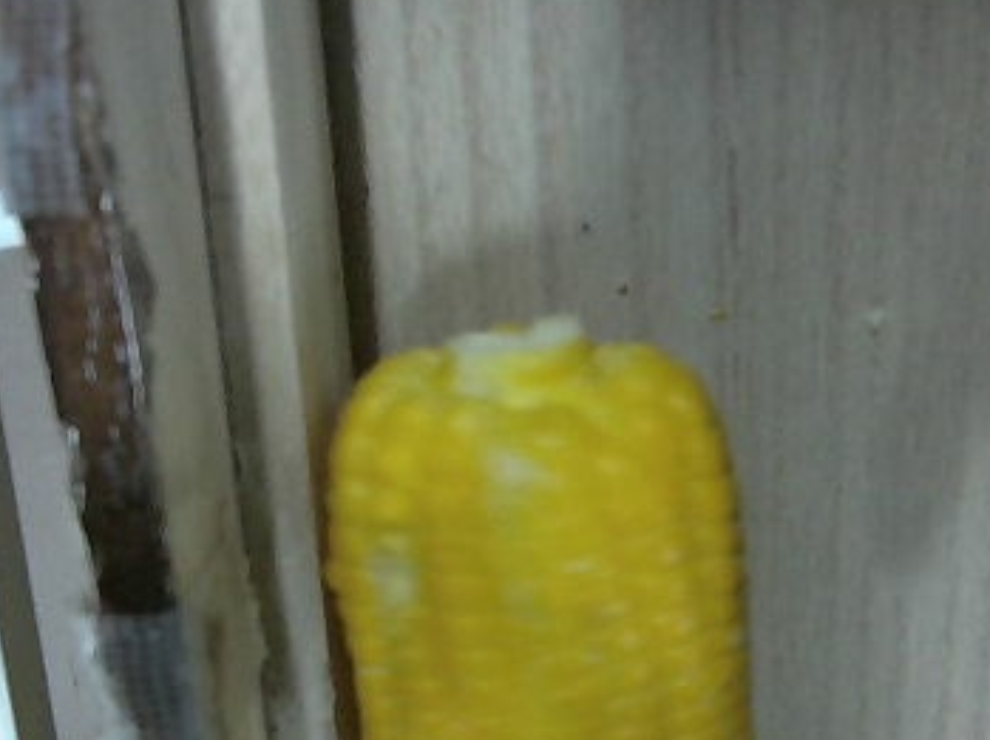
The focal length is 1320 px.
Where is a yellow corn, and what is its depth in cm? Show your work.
Position in the image: (534, 542)
Opposite edges: (365, 729), (747, 713)
Size in the image = √((747 - 365)² + (729 - 713)²) = 382 px
Physical size ≈ 4.8 cm
Depth = focal length · physical size / size in the image = 1320 · 4.8 / 382 = 16.6 cm
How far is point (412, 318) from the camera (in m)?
0.192
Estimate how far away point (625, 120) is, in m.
0.183
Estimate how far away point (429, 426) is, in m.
0.153
